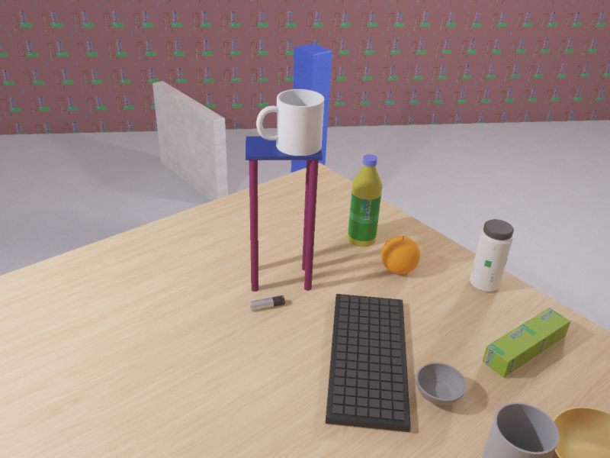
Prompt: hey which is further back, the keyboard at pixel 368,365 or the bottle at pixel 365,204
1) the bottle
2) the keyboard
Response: 1

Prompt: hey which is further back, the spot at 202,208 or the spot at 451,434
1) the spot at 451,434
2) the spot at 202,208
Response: 2

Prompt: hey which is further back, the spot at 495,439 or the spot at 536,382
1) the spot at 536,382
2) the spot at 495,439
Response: 1

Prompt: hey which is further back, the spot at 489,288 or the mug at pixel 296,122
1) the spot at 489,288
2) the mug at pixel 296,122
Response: 1

